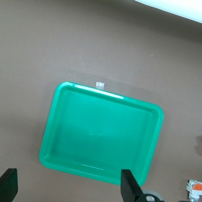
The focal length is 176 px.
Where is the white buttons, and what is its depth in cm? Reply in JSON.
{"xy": [196, 188], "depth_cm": 54.1}
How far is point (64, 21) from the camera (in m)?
0.53
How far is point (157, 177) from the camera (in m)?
0.56
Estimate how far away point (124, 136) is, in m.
0.55
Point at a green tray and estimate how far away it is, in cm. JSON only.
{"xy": [102, 132], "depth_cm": 55.1}
